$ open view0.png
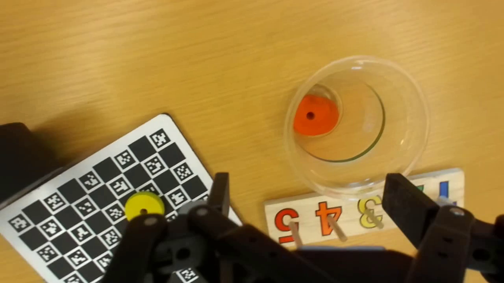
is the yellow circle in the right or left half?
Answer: left
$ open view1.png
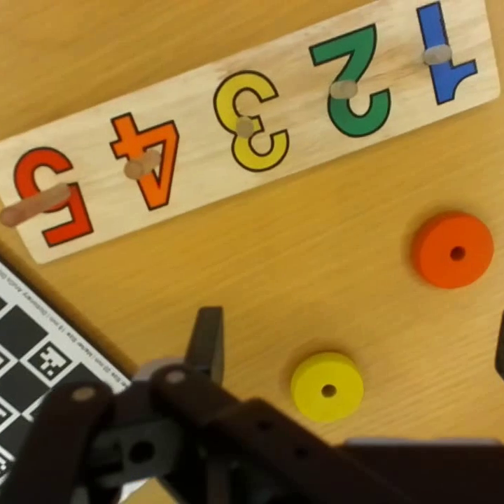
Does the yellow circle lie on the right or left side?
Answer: right
